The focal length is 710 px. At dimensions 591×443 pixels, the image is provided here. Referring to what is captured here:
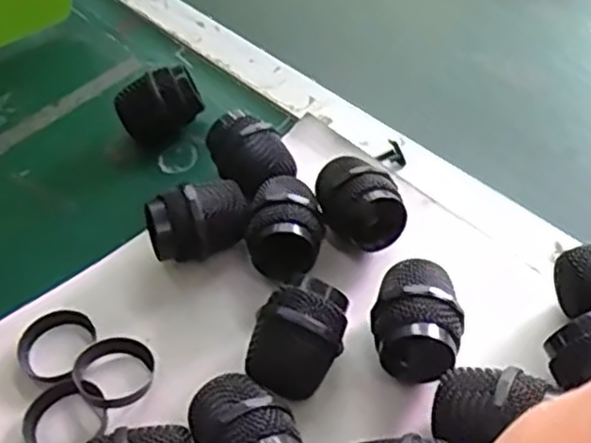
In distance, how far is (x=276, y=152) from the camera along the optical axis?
473 mm

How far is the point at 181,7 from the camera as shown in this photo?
679 millimetres

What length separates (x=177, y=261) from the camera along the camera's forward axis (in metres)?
0.45

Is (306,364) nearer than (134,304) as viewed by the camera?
Yes

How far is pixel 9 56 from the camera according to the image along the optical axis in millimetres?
673

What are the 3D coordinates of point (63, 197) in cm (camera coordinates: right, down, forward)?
(-17.0, -1.8, 53.0)

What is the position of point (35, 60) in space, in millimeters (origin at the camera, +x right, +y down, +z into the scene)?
(-242, -150, 668)

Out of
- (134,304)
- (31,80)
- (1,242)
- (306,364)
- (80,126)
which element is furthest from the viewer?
(31,80)

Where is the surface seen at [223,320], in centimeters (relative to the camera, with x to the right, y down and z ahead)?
(-4.3, 5.9, 42.9)

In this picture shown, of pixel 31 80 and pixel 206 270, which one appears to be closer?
pixel 206 270

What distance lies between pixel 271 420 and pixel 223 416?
23 mm

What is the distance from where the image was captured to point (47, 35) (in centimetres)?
69.0

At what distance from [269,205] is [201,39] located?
25.8cm

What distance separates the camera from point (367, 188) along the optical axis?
0.42 meters

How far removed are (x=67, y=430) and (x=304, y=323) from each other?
15.8 cm

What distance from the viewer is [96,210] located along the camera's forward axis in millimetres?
513

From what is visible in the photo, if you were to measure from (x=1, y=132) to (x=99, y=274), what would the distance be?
0.19 m

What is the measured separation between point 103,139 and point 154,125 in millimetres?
60

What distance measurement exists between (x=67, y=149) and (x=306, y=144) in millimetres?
192

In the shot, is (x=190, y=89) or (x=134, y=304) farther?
(x=190, y=89)

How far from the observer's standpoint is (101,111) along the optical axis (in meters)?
0.58

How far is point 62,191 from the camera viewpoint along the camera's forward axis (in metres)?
0.54

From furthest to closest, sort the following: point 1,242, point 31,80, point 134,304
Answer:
point 31,80 > point 1,242 > point 134,304
